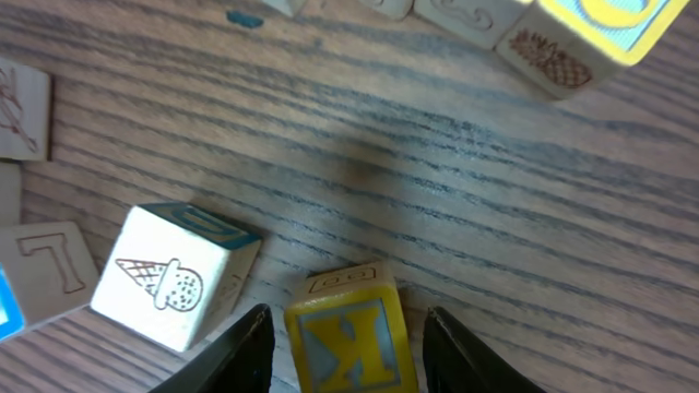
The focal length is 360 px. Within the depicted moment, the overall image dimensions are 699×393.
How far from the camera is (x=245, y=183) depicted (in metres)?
0.121

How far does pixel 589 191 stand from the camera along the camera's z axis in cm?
11.4

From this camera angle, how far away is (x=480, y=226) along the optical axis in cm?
11.7

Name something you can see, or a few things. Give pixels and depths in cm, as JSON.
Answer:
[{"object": "whitish block", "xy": [174, 278], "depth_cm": 9.2}, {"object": "yellow block", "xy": [352, 341], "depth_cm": 8.6}]

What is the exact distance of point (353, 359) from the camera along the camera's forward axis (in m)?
0.086

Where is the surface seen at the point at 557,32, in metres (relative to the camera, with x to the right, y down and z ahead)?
(0.053, -0.041, 0.089)

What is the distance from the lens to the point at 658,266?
0.372 ft

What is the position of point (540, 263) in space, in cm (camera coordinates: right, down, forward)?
(6.4, 2.2, 11.6)

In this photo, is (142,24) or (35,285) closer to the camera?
(35,285)

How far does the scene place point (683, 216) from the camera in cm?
11.3

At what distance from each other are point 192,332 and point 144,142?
2.75 inches

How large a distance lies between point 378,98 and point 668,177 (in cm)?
9.7

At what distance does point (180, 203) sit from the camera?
115 millimetres

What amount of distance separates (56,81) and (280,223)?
96 millimetres

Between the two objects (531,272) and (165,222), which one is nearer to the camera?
(165,222)

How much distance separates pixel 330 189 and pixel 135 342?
0.287 feet

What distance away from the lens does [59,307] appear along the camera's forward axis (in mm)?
105
